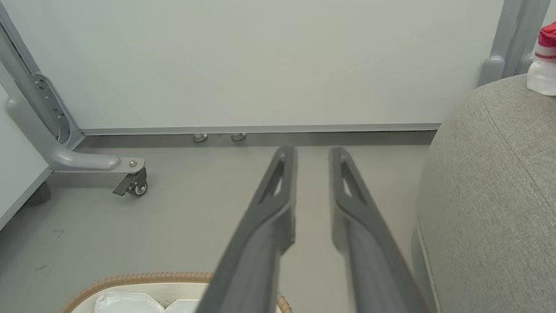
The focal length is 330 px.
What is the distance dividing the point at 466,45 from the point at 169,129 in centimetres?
67.4

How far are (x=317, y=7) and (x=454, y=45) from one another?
10.47 inches

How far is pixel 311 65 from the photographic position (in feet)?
2.129

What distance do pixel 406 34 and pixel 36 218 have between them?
2.847 feet

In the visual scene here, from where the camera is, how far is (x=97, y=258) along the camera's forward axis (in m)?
0.661

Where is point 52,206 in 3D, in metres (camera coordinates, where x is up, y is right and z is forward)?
(-0.113, -0.511, 0.783)

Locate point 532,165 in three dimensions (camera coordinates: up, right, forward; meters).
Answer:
(-0.008, 0.213, 0.262)

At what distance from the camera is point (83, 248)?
68.3cm

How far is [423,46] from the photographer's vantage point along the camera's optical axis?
1.931 ft

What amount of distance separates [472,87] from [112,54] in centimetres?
74.4

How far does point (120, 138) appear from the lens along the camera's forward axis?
94.3 centimetres

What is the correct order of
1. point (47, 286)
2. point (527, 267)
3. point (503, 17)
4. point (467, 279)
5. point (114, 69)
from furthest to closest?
point (114, 69), point (47, 286), point (503, 17), point (467, 279), point (527, 267)

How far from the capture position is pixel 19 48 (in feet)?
2.254

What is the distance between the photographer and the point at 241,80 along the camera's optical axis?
696 mm

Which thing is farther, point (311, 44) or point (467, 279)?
point (311, 44)

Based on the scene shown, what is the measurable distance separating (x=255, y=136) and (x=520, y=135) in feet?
2.147

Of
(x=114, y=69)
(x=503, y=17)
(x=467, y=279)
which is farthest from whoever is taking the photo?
(x=114, y=69)

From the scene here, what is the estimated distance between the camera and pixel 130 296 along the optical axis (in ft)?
1.480

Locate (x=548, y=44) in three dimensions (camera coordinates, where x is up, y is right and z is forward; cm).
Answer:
(10.9, 26.5, 29.3)

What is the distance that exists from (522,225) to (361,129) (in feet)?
1.659

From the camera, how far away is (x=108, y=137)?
956mm

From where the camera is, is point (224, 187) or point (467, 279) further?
point (224, 187)
